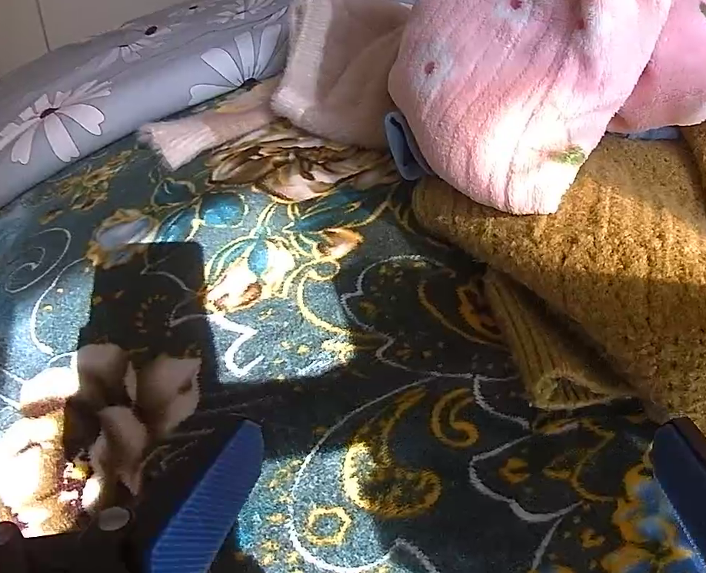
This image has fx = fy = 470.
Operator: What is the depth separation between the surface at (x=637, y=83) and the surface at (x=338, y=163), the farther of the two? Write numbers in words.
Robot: eighteen centimetres
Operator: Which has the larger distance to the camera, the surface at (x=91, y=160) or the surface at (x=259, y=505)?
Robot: the surface at (x=91, y=160)
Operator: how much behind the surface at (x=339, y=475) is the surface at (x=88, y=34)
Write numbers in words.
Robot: one hundred sixteen centimetres
